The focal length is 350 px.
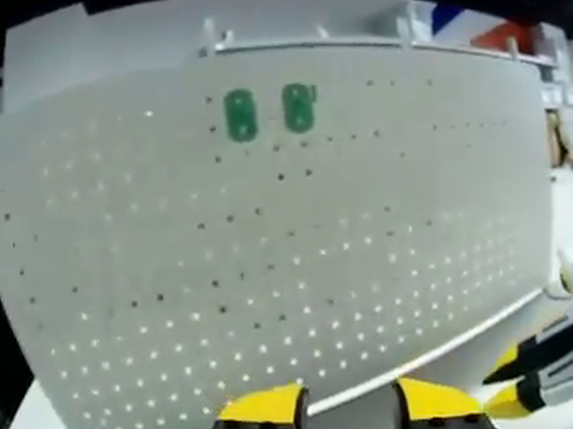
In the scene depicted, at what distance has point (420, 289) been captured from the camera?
1.195 ft

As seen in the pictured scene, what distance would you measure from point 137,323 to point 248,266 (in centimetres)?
11.6

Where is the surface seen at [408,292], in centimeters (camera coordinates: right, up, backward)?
(13.4, -8.7, -36.0)

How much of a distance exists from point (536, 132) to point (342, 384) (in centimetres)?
43.9

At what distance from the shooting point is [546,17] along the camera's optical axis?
301.1 centimetres

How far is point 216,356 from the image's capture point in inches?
12.02

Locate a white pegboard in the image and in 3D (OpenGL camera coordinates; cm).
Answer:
(257,250), at (-2.6, -3.1, -30.6)

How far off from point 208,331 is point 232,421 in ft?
0.736

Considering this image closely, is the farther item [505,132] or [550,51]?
[550,51]

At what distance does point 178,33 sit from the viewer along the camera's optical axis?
2.484 m

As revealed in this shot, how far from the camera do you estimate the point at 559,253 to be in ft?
0.619

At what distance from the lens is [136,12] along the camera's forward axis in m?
2.357

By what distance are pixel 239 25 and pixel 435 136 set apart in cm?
277.7

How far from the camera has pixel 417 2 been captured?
9.863ft

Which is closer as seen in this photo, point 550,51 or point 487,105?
point 487,105

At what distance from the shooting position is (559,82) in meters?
2.970

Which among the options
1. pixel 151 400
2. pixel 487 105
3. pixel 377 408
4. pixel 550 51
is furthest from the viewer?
pixel 550 51

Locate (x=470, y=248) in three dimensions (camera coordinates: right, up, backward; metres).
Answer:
(0.225, -0.042, -0.382)
